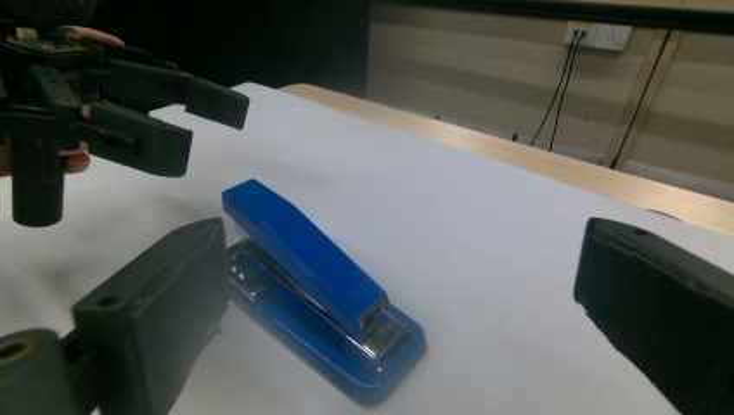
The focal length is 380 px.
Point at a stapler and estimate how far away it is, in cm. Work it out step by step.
Pixel: (303, 289)
Opposite edges: (271, 331), (343, 253)
Size in pixels = sqrt((343 - 271)^2 + (331 - 253)^2) = 106 px
True size: about 5.8 cm
Depth = focal length * true size / size in pixels = 380 * 5.8 / 106 = 20.8 cm
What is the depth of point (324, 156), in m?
0.38
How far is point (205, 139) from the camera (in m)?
0.41
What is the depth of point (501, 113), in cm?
142.1
